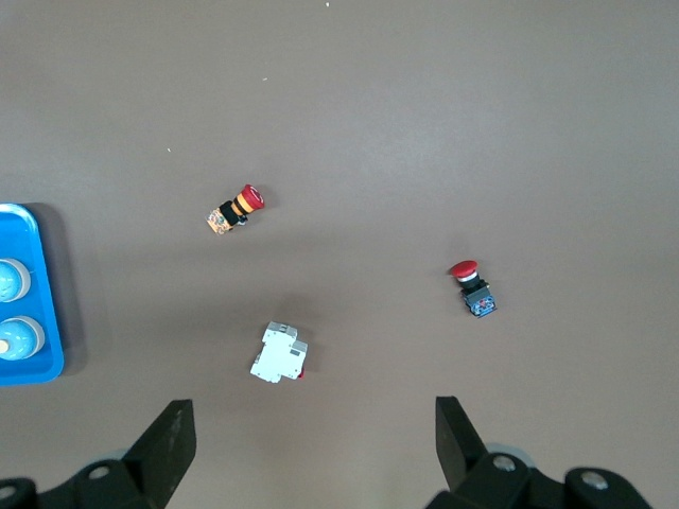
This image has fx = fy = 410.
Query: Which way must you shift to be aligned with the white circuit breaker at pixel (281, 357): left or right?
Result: My answer: left.
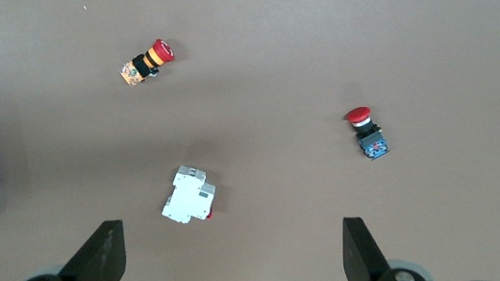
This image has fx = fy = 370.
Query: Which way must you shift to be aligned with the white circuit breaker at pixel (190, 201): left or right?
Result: My answer: left.
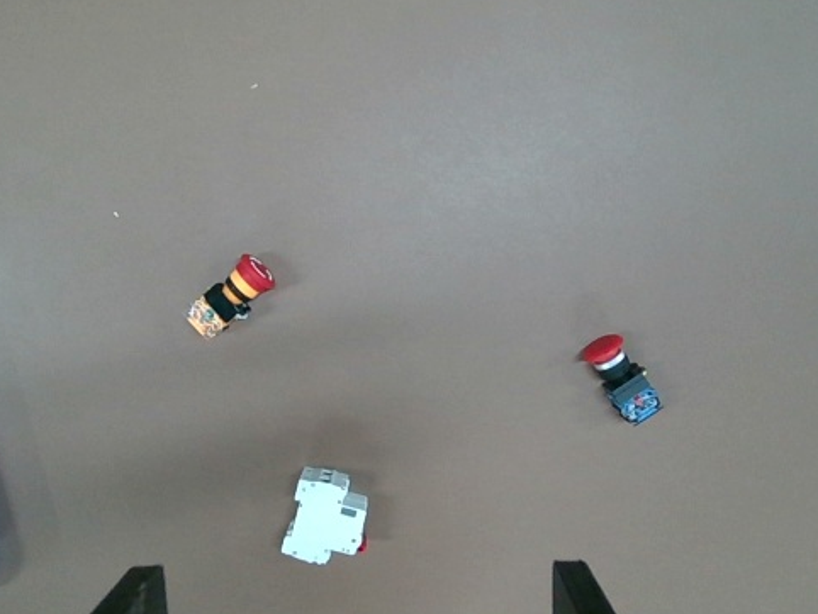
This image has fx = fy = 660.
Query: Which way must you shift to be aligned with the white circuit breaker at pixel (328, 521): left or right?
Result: My answer: left.
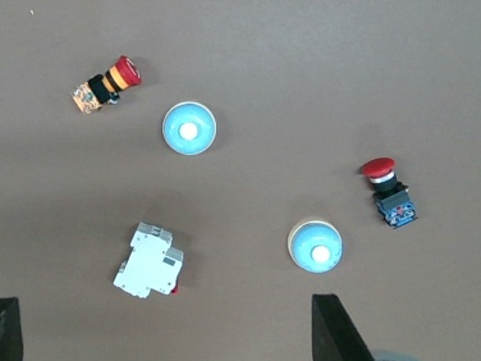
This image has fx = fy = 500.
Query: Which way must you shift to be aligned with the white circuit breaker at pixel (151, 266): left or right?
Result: My answer: left.
